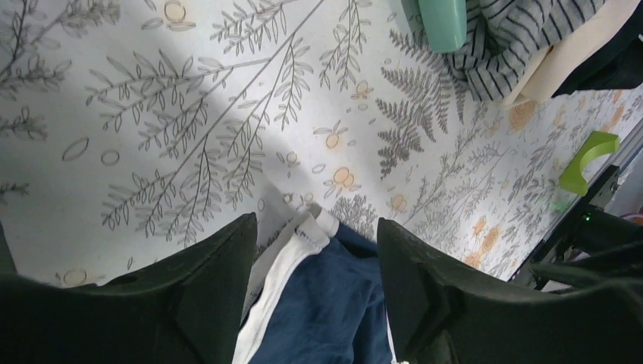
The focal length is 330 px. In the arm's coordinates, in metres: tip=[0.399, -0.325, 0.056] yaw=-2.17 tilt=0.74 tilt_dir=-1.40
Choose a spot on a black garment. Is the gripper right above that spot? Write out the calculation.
Black garment: pixel (610, 71)
Going straight down, the gripper lands at: (279, 196)
Error right in the image ~ 0.275 m
Error up in the image ~ 0.060 m
Image right, in the arm's axes = (cos(yaw), sin(yaw)) = (cos(-2.17), sin(-2.17)) = (-0.564, -0.826)
Image up, in the arm's axes = (-sin(yaw), cos(yaw)) = (0.826, -0.564)
Move = error right * image right + error up * image up = 0.275 * (-0.564, -0.826) + 0.060 * (0.826, -0.564) = (-0.106, -0.261) m
New position = tip + move = (0.399, -0.325) + (-0.106, -0.261) = (0.293, -0.586) m
Distance to move = sqrt((-0.106)**2 + (-0.261)**2) = 0.282 m
Lined up (within 0.02 m)? 0.282 >= 0.02, so no
